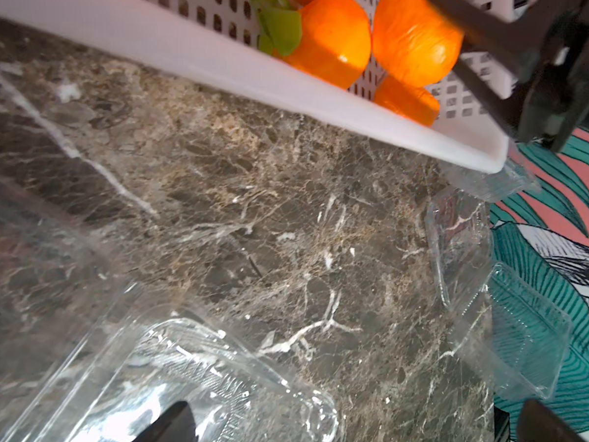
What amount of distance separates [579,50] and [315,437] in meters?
0.29

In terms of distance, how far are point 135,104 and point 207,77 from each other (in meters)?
0.11

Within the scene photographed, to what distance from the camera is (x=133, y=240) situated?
18.5 cm

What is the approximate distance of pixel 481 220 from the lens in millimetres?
488

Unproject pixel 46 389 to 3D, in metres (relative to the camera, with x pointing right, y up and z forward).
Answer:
(-0.105, -0.069, 0.163)

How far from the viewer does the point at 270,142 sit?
0.776 feet

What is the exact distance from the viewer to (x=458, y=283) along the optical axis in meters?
0.43

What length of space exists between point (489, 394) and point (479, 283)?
0.20 m

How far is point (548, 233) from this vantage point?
513 mm

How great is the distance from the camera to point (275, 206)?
0.24 metres

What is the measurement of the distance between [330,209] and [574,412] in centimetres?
60.9

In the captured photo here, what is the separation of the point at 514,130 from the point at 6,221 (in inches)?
10.49

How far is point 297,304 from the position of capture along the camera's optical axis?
25.2cm

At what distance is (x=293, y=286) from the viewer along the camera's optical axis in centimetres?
24.9

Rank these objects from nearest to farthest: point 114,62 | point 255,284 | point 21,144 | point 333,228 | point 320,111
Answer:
point 320,111 < point 21,144 < point 114,62 < point 255,284 < point 333,228

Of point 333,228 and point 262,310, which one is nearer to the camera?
point 262,310

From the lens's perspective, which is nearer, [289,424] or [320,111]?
[320,111]

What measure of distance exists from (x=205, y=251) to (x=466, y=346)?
42.3 centimetres

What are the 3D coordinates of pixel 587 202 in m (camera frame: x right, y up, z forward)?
(0.476, 0.030, 0.465)

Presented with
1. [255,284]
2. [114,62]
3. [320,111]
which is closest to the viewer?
[320,111]

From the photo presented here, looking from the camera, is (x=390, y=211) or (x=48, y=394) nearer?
(x=48, y=394)

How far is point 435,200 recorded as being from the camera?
1.234 ft

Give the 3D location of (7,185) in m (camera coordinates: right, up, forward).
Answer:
(-0.113, 0.013, 0.157)
